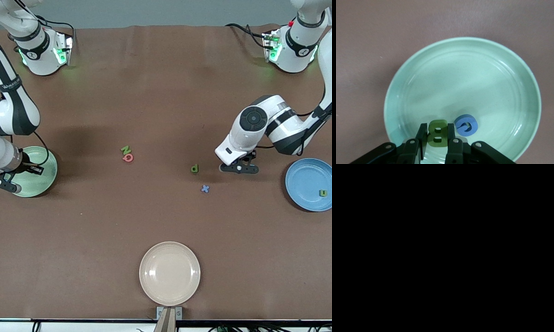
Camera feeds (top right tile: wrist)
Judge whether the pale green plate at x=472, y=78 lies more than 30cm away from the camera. No
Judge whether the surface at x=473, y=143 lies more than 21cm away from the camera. No
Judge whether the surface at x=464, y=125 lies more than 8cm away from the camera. Yes
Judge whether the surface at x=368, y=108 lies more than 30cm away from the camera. No
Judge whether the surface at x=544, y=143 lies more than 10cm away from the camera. Yes
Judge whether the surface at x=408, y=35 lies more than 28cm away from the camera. No
